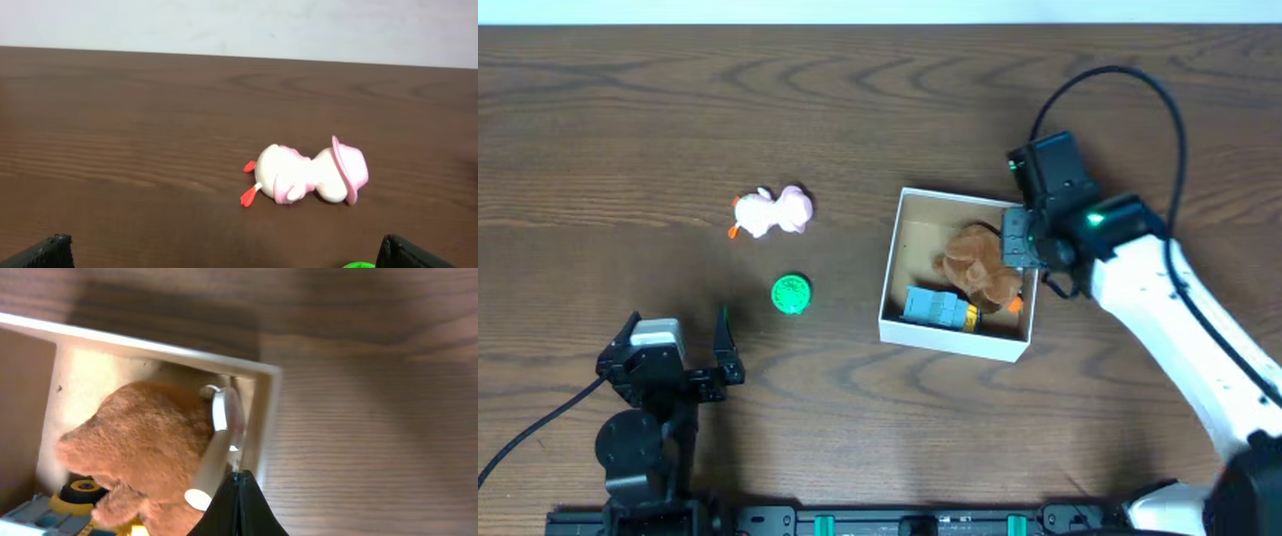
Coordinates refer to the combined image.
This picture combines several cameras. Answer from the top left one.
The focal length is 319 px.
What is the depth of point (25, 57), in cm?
59.5
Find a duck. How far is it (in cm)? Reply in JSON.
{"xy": [302, 175], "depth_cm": 30.0}
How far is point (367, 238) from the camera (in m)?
0.285
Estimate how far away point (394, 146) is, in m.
0.390
